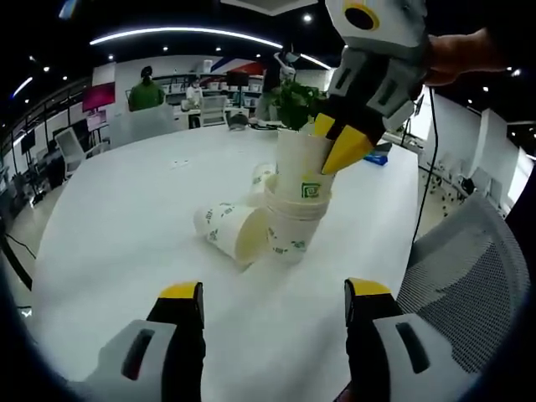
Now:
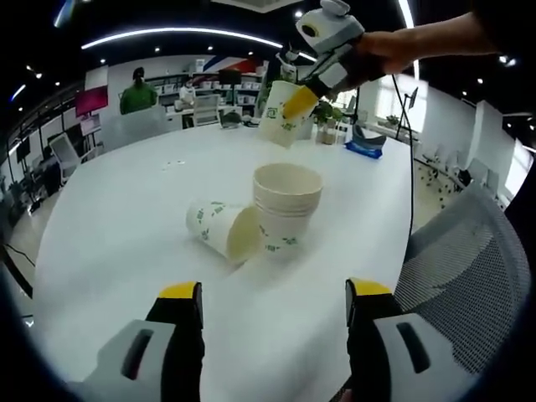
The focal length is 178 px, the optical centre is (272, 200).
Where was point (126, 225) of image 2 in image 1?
[131, 222]
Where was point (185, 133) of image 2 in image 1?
[192, 133]
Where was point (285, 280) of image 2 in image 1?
[291, 283]
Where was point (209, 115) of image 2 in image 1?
[216, 116]
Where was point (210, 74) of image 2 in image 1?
[218, 75]
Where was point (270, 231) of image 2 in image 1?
[278, 234]
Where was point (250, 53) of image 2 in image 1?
[258, 55]
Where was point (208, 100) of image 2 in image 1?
[215, 101]
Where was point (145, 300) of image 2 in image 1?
[149, 298]
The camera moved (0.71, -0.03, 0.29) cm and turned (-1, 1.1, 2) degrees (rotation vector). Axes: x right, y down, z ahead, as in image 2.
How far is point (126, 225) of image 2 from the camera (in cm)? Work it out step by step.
In image 1: (131, 222)
Lens distortion: too large to triangulate
Estimated depth ≈ 24.1 cm
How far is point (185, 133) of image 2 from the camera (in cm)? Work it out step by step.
In image 1: (192, 133)
Lens distortion: too large to triangulate
Estimated depth ≈ 84.2 cm
